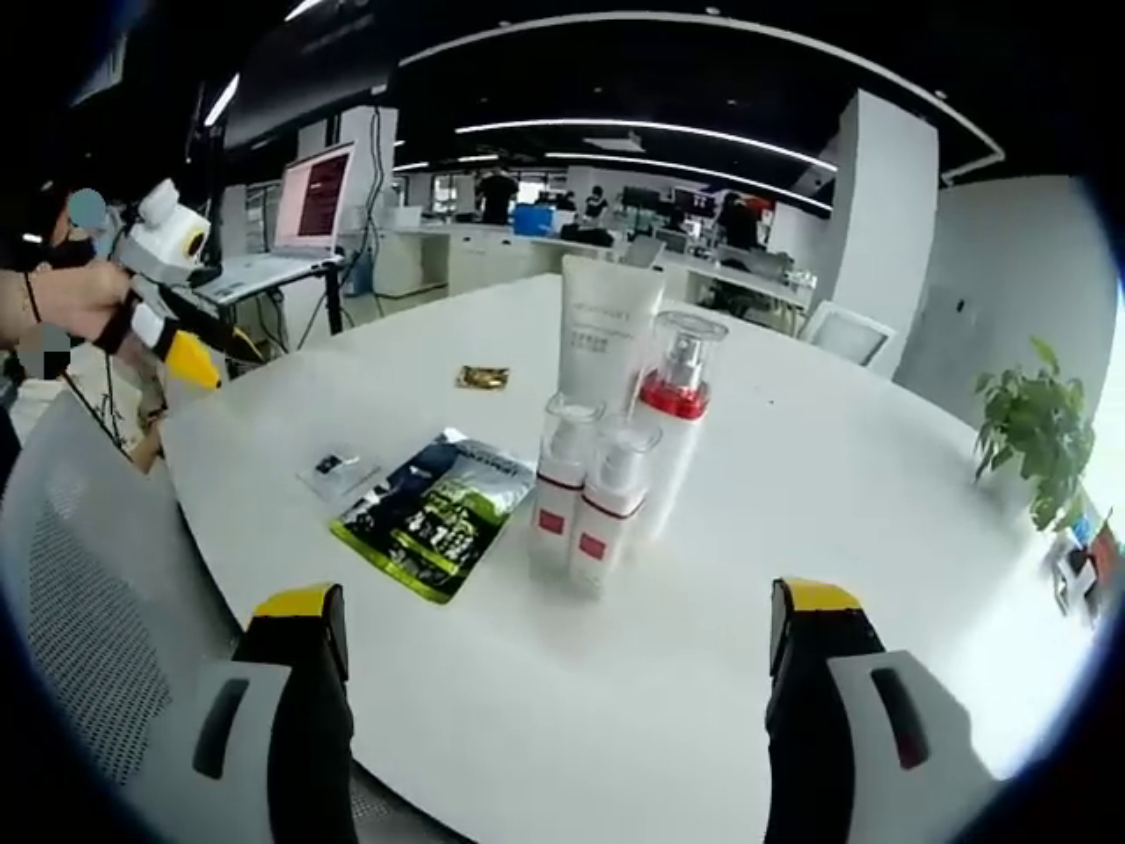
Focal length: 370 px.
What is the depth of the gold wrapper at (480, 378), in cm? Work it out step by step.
Real size: about 7.0 cm
Edge pixels: (456, 378), (508, 378)
Size in the image = 508 - 456 = 52 px
Depth = focal length * real size / size in the image = 370 * 7.0 / 52 = 49.8 cm
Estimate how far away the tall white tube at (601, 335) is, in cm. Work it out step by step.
Real size: about 5.3 cm
Edge pixels: (561, 329), (649, 344)
Size in the image = sqrt((649 - 561)^2 + (344 - 329)^2) = 89 px
Depth = focal length * real size / size in the image = 370 * 5.3 / 89 = 22.0 cm
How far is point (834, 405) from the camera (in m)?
0.541
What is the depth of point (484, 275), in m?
2.783
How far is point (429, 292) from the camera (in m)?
3.532
